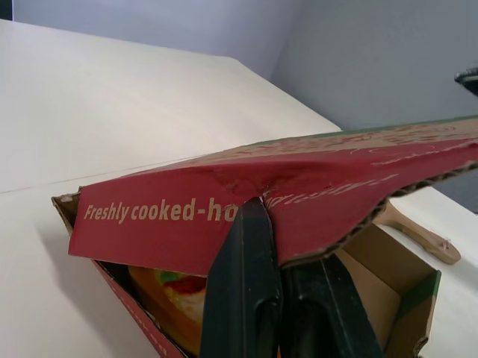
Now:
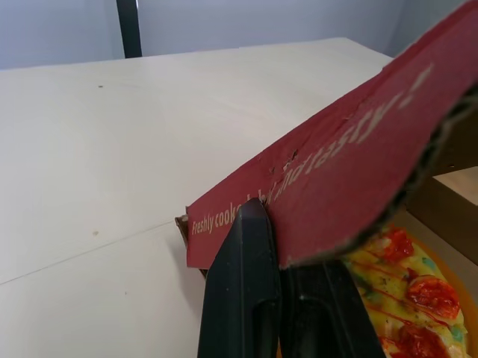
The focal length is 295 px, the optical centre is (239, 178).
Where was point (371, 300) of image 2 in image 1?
hidden
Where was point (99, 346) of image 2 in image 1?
out of view
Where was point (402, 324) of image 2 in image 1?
hidden
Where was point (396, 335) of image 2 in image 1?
hidden
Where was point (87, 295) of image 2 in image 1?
out of view
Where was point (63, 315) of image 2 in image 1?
out of view
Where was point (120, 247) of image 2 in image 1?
out of view
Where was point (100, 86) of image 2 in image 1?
out of view
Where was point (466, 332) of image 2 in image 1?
hidden
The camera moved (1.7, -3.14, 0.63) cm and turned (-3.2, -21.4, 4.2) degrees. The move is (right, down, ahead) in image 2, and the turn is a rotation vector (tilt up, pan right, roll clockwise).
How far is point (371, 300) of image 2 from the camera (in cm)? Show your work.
In image 1: hidden, so can't triangulate
Depth by eye ≈ 20.8 cm
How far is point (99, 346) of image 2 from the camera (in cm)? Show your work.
In image 1: out of view, so can't triangulate
Depth by eye ≈ 18.9 cm
